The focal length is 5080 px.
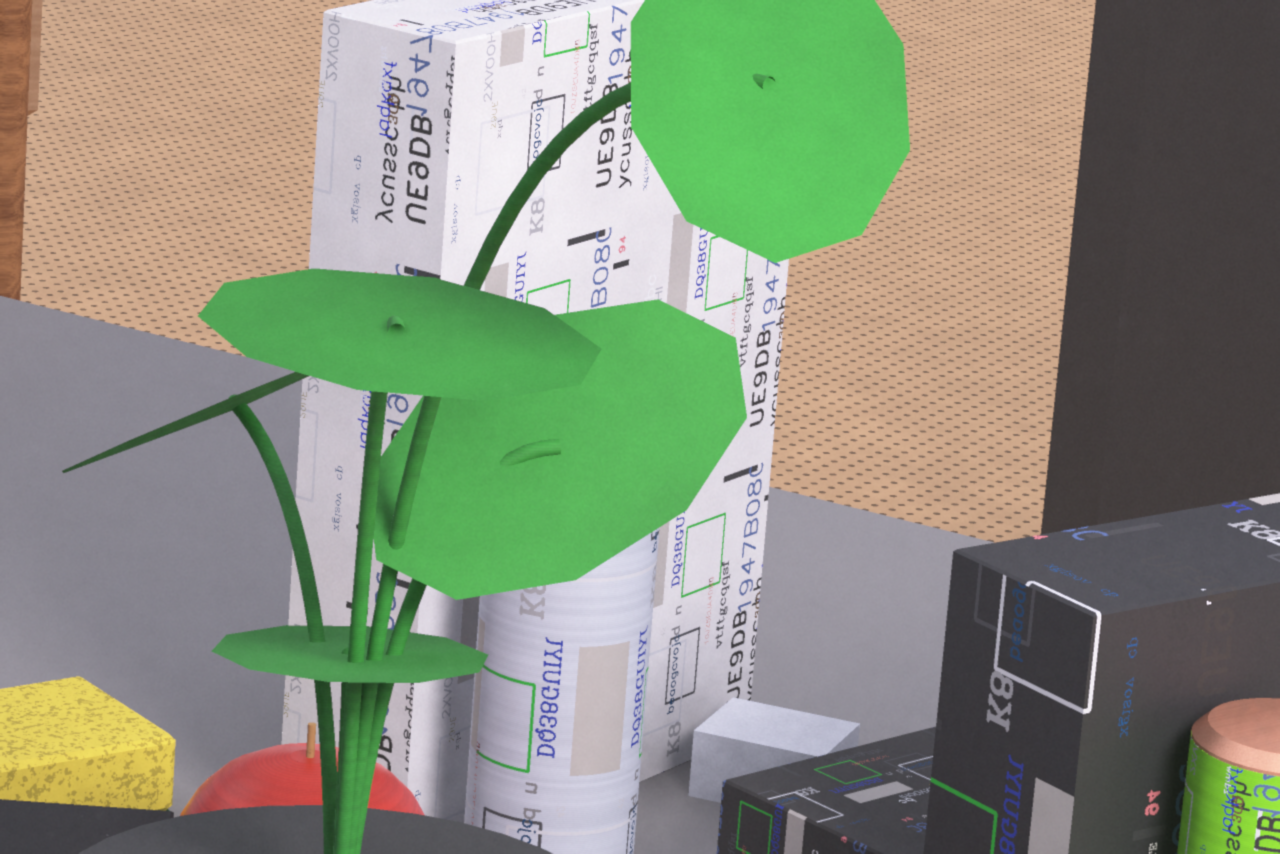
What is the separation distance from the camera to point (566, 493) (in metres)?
1.21

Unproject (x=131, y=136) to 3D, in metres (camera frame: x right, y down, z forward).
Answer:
(-0.518, -0.296, 5.173)

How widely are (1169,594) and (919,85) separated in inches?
168.67

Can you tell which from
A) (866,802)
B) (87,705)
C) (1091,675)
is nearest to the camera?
(1091,675)

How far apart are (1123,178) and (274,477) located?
2.23 meters

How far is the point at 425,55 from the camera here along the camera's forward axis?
151.5 centimetres

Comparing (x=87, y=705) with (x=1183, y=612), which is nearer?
(x=1183, y=612)

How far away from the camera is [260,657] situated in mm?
1215

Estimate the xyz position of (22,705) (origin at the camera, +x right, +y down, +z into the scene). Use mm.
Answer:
(-198, 89, 1625)

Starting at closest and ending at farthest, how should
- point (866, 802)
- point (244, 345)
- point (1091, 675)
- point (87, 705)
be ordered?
1. point (244, 345)
2. point (1091, 675)
3. point (866, 802)
4. point (87, 705)

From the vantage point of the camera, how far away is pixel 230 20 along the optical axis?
570.9 cm

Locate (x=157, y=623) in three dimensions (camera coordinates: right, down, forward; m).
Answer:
(-0.171, 0.070, 1.803)

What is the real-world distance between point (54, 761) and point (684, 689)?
228mm

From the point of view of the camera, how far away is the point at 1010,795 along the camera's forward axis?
4.636ft

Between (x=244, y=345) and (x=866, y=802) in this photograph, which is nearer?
(x=244, y=345)

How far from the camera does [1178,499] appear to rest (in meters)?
3.63

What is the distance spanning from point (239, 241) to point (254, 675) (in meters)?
3.08

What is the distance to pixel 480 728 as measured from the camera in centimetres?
155.2

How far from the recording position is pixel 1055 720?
4.572 ft

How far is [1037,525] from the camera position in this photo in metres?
4.17

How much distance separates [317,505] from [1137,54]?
1.91 metres

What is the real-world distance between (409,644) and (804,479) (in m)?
3.01
